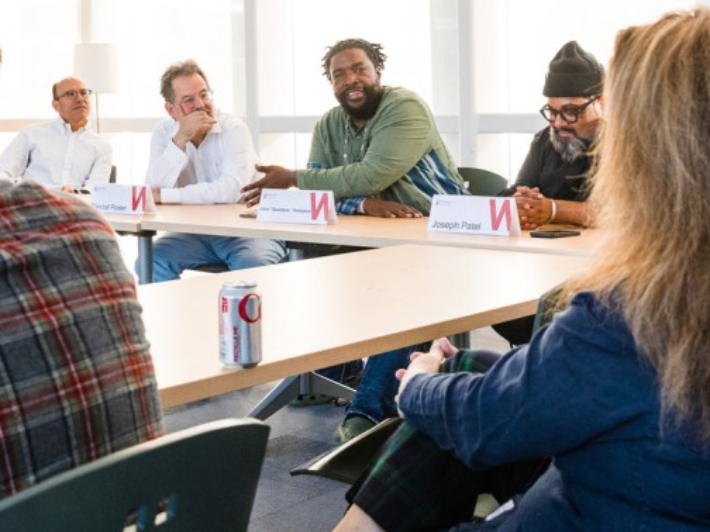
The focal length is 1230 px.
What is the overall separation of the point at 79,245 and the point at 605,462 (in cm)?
63

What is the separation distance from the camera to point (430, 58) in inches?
238

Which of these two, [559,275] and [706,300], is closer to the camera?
[706,300]

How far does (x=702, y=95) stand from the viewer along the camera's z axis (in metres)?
1.35

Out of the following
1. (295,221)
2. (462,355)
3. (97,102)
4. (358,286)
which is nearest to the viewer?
(462,355)

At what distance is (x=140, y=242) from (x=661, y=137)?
3.34 metres

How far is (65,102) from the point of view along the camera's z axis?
229 inches

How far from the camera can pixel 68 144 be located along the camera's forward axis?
5.89 m

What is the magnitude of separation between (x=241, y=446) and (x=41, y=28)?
725 centimetres

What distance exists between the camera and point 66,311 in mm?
1250

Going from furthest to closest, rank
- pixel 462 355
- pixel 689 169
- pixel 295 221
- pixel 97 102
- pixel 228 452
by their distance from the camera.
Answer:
1. pixel 97 102
2. pixel 295 221
3. pixel 462 355
4. pixel 689 169
5. pixel 228 452

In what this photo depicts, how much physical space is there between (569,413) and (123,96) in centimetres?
635

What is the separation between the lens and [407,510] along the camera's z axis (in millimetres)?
1758

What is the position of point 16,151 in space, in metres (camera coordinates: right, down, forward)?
(-1.67, -0.57, 5.94)

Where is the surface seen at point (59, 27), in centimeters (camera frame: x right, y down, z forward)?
(-191, -155, 779)

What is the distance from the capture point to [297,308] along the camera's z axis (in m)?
2.40

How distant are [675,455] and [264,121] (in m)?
5.50

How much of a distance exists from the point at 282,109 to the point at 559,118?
291 cm

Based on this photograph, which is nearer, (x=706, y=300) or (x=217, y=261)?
(x=706, y=300)

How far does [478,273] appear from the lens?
2.88 metres

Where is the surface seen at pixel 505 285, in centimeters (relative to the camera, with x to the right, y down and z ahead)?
(33, 4, 272)

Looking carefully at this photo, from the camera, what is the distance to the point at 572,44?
3.92 m

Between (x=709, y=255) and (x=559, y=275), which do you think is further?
(x=559, y=275)
